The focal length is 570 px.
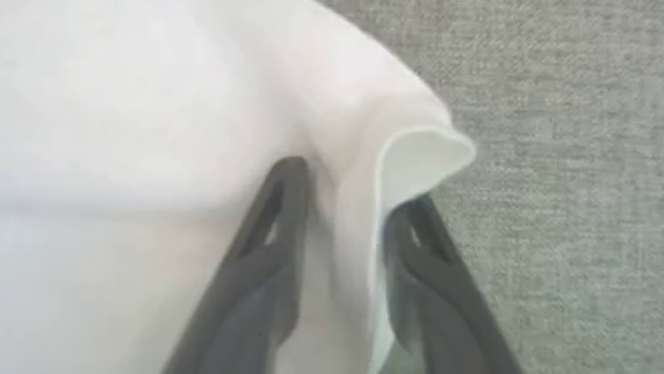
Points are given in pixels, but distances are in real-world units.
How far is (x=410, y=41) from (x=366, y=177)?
0.026m

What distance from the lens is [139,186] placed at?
105mm

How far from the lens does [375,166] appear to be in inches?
3.70

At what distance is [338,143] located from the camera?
10.0cm

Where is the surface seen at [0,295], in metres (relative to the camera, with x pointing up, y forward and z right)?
(-0.021, 0.110, -0.063)

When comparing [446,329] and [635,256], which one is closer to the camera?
[446,329]

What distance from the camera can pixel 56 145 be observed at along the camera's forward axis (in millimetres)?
104

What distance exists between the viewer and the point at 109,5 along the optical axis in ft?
0.335

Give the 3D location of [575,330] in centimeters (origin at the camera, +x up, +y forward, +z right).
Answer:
(-2.5, 10.5, 4.3)

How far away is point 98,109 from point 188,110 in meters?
0.017

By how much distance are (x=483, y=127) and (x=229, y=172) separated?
0.046m

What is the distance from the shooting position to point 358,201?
94 mm

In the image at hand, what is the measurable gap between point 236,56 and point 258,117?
12 millimetres

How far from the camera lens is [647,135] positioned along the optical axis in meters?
0.102

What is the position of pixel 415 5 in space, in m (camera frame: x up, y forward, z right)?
(0.032, 0.099, 0.015)

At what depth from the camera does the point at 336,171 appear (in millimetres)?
100

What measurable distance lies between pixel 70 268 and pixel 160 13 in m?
0.051

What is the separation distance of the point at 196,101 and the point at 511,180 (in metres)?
0.058

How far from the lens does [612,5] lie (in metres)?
0.100

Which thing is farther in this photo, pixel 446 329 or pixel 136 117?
pixel 136 117

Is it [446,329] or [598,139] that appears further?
[598,139]
